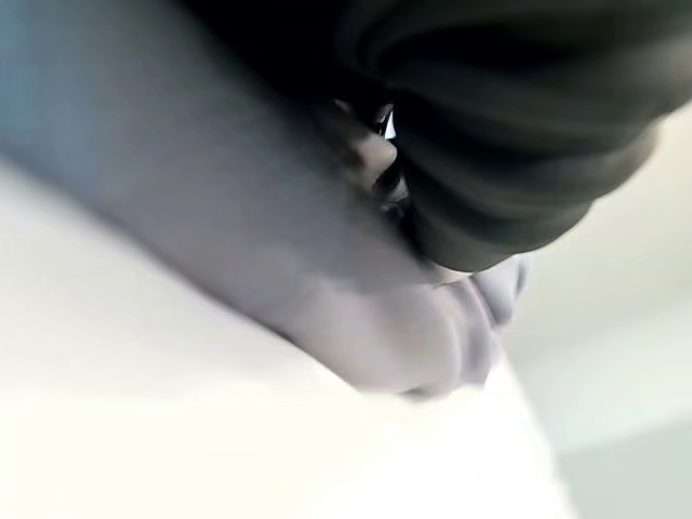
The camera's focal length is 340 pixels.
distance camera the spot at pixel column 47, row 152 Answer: I'd say 0.070 m.
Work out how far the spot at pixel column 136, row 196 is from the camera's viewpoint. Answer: Around 0.072 m.
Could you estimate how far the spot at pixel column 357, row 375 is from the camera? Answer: About 0.107 m from the camera.
